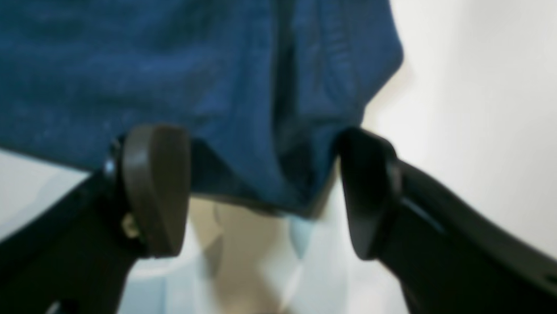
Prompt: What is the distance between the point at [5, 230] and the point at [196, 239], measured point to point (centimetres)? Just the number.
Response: 7.8

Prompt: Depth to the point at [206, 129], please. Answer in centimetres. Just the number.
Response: 10.4

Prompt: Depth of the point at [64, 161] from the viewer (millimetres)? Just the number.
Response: 103

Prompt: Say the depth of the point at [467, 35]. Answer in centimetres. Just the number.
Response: 13.0

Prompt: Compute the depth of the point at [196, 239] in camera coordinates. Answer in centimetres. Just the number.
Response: 12.6

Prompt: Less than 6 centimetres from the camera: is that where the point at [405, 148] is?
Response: no

